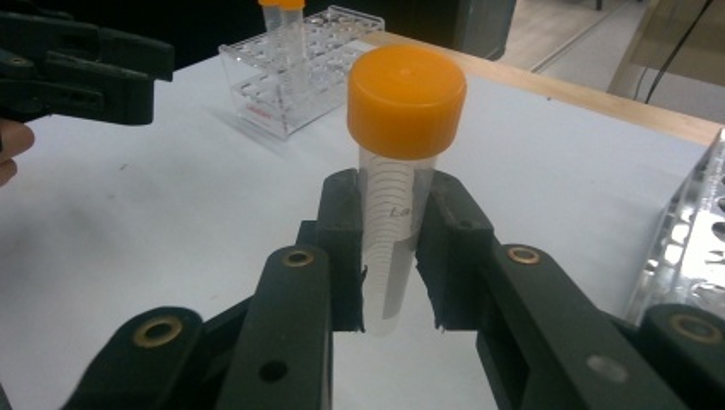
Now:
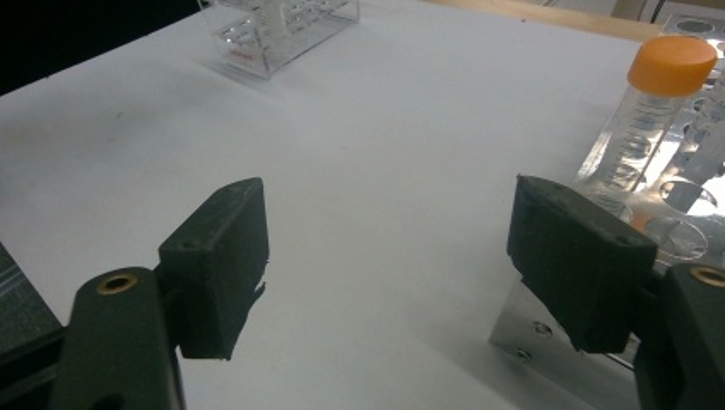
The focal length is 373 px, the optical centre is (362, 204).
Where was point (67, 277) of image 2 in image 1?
[37, 374]
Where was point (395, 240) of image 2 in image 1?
[425, 355]
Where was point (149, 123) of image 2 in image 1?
[154, 180]
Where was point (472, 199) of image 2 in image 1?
hidden
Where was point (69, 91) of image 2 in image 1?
[70, 132]
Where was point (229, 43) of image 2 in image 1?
[248, 99]
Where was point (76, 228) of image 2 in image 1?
[57, 305]
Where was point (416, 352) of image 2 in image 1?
out of view
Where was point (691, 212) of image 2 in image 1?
out of view
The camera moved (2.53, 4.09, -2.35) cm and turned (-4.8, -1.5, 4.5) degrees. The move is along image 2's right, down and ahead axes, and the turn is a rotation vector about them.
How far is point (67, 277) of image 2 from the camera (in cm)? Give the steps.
In image 1: (37, 374)
Lens distortion: small
Corrected for the turn = (37, 374) rotated by (4.8, 1.5, -4.5) degrees = (77, 357)
Parallax in y = 357 - 277 = 80 px
Pixels from centre = 357 - 204 = 153 px
Depth = (focal length * move down - pixels from centre * move ahead) / parallax = (373 * 4.09 - 153 * (-2.35)) / 80 = (1525.57 - (-359.55)) / 80 = 1885.12 / 80 = 23.6 cm
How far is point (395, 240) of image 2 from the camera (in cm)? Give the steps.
In image 1: (425, 355)
Lens distortion: small
Corrected for the turn = (425, 355) rotated by (4.8, 1.5, -4.5) degrees = (443, 315)
Parallax in y = 315 - 240 = 75 px
Pixels from centre = 315 - 204 = 111 px
Depth = (focal length * move down - pixels from centre * move ahead) / parallax = (373 * 4.09 - 111 * (-2.35)) / 75 = (1525.57 - (-260.85)) / 75 = 1786.42 / 75 = 23.8 cm
